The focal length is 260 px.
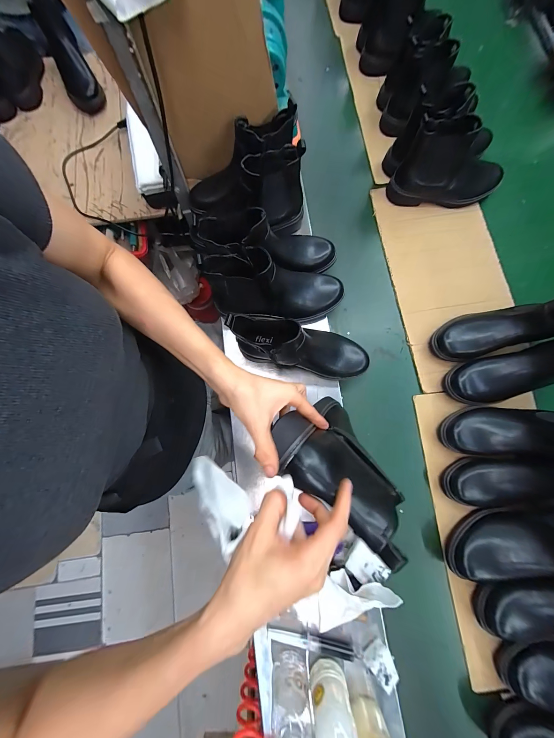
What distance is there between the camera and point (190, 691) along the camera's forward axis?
3.935ft

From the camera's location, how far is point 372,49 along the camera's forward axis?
708 mm

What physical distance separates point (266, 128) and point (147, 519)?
150.8 centimetres

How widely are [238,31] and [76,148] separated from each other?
672mm

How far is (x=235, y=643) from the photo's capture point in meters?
0.22

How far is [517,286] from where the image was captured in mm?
678

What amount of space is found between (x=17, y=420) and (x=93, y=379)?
0.06 meters

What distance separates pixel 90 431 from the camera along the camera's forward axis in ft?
0.71

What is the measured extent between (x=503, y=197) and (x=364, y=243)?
18.24 inches

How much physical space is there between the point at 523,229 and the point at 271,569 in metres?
0.99

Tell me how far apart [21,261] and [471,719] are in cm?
93.3

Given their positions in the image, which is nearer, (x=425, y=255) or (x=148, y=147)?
(x=425, y=255)

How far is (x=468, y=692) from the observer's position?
523 millimetres

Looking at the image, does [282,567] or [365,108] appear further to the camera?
[365,108]

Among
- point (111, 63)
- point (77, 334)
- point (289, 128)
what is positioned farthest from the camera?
point (289, 128)

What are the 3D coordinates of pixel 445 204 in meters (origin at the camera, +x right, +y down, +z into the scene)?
(0.418, -0.412, 0.648)

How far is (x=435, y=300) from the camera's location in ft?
2.01

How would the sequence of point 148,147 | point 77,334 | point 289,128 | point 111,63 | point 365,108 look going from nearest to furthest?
1. point 77,334
2. point 111,63
3. point 289,128
4. point 365,108
5. point 148,147

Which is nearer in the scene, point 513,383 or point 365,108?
point 513,383

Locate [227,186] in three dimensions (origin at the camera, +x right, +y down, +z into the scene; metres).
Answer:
(-0.104, -0.385, 0.535)

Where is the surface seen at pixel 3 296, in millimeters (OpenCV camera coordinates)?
(-168, -45, 157)

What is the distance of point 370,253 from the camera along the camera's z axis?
0.64 metres

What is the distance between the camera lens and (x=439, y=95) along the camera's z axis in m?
0.52
